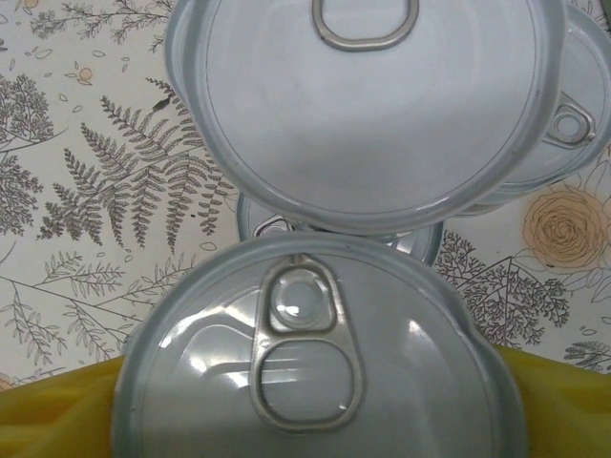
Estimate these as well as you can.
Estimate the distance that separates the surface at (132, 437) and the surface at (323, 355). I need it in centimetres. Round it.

Close to 4 cm.

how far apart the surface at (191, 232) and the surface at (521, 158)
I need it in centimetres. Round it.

Roughly 17 cm in a straight line.

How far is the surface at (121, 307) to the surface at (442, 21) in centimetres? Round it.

I get 20 cm.

